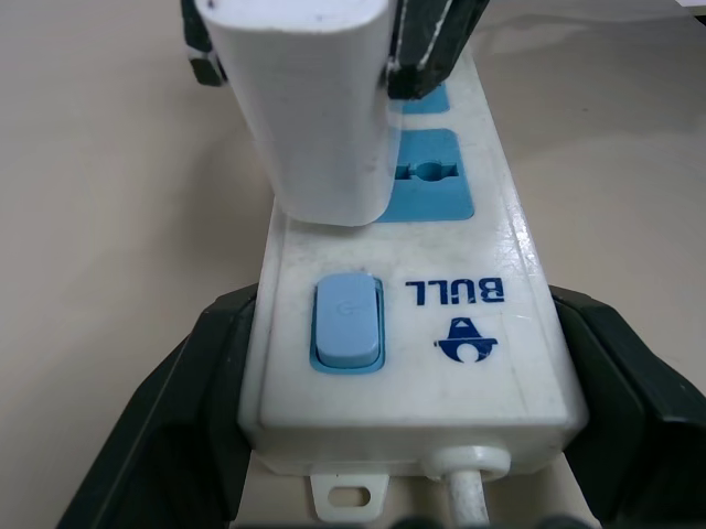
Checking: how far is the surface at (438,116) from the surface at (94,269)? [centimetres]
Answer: approx. 11.2cm
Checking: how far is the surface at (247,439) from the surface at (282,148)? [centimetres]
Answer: approx. 4.9cm
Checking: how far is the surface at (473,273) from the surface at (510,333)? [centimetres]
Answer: approx. 1.4cm
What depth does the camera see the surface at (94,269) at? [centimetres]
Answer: approx. 13.4cm
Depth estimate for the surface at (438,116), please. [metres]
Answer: approx. 0.115m
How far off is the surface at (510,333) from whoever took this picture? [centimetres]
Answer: approx. 7.7cm
